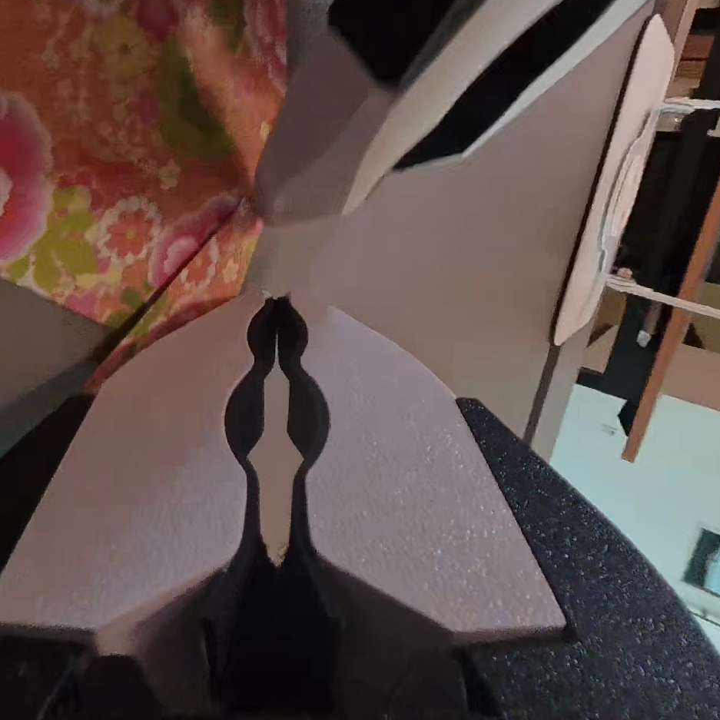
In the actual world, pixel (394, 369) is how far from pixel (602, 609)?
About 4.6 cm

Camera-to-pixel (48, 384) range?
About 10.0 cm

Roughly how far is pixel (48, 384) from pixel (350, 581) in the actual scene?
About 6.4 cm

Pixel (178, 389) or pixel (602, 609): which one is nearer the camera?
Pixel (602, 609)

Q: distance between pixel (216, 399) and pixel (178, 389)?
About 0.7 cm

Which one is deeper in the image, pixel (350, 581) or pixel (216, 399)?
Pixel (216, 399)

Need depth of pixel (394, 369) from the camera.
About 10.4 cm

